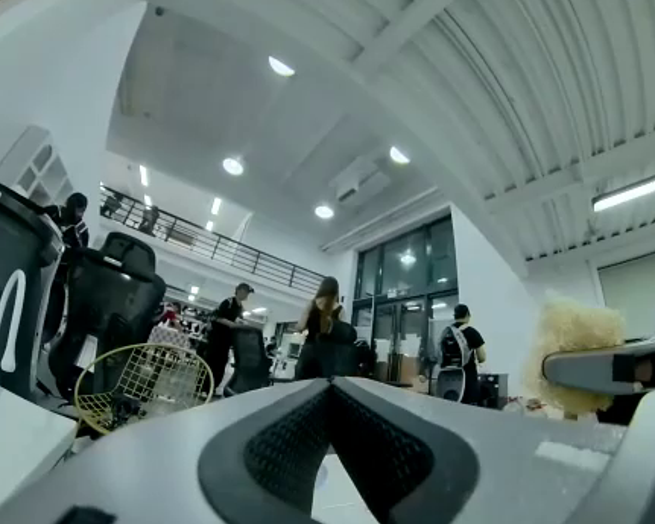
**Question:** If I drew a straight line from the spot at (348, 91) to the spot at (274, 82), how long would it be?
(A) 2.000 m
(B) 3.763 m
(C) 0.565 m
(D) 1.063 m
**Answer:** (B)

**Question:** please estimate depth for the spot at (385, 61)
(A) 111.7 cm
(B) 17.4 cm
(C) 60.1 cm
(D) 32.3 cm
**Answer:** (A)

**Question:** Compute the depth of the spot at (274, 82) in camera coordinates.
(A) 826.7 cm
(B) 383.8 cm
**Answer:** (B)

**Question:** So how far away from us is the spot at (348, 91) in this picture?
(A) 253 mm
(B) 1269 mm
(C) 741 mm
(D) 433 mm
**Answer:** (B)

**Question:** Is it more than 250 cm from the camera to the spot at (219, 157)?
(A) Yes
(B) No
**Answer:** (A)

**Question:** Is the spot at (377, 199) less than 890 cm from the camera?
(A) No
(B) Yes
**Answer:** (B)

